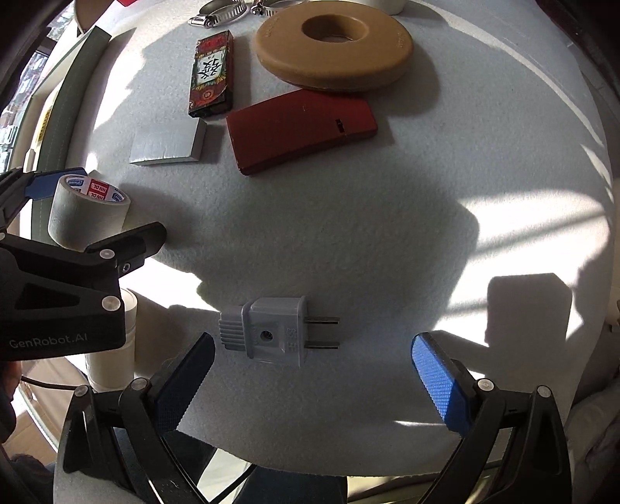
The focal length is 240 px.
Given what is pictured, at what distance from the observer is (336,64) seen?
0.240 ft

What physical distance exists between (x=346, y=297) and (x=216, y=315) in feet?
0.228

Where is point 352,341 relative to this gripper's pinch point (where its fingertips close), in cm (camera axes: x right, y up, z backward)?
(1.9, -0.3, 1.3)

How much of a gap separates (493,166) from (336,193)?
9.5cm

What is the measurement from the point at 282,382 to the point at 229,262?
0.072 metres

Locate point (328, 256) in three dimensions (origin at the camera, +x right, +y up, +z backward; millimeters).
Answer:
(7, 3, -112)

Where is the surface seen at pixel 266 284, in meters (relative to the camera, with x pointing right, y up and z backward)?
(-0.023, -0.011, -0.116)

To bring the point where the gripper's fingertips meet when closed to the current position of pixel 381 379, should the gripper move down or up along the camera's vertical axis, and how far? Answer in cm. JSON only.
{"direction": "down", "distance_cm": 2.8}

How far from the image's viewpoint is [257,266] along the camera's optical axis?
0.377 ft

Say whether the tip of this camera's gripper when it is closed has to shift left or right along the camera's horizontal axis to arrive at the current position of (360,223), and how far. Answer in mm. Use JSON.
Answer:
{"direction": "right", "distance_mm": 21}

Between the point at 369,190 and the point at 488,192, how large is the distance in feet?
0.230

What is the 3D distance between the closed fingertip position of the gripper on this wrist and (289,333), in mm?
32

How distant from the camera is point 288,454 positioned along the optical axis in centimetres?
13.0

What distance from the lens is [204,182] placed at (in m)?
0.111

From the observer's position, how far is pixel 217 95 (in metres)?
0.094

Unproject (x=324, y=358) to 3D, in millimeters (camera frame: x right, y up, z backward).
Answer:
(6, -50, -118)

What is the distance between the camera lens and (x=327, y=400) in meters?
0.120

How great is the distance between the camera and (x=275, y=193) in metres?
0.110

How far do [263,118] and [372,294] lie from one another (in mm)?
99

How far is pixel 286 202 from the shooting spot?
0.110 metres

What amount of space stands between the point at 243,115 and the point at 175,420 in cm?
13.2

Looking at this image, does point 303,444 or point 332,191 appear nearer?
point 332,191

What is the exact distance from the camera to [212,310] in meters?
0.120

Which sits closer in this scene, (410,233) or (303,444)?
(410,233)
